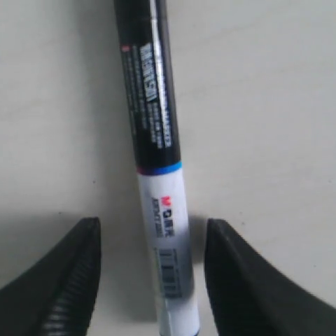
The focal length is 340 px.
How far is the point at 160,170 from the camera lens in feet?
0.330

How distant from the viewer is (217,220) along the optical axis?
11.7cm

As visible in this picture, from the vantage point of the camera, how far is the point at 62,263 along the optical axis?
0.085 m

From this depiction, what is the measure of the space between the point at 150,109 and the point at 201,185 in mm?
38

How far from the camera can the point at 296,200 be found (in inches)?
4.78

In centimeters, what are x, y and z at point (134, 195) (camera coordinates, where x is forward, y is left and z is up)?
(12.2, 1.2, -1.0)

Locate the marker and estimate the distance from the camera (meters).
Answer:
(158, 153), 0.098 meters

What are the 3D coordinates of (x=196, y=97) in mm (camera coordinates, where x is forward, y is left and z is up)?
(110, -9, 23)

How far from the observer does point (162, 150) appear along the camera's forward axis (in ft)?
0.322

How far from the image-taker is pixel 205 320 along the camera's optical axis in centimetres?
14.0

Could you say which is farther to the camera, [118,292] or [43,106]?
[118,292]

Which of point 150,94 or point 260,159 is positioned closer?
point 150,94

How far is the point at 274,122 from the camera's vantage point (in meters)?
0.112

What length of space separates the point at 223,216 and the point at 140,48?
6.5 cm

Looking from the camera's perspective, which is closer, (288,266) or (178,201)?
(178,201)

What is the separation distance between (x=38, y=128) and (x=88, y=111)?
0.72 inches

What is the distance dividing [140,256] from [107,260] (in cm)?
1.3

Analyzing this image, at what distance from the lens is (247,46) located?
4.09 inches
